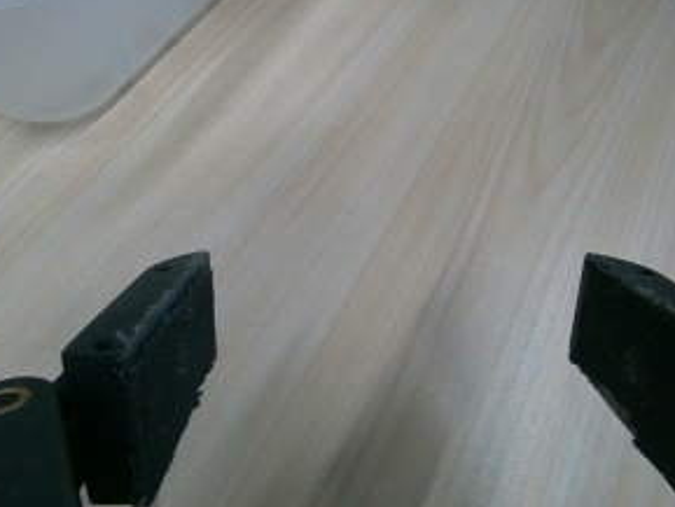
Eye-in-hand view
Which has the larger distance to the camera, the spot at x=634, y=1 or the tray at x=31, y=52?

The spot at x=634, y=1.

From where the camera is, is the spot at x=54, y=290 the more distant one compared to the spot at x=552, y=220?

No.

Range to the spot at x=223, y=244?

Around 14.8 cm.

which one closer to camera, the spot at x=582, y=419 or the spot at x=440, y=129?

The spot at x=582, y=419.

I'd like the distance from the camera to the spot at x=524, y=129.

Around 18.1 cm.

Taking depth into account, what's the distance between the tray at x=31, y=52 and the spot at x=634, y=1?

Around 24.4 cm.

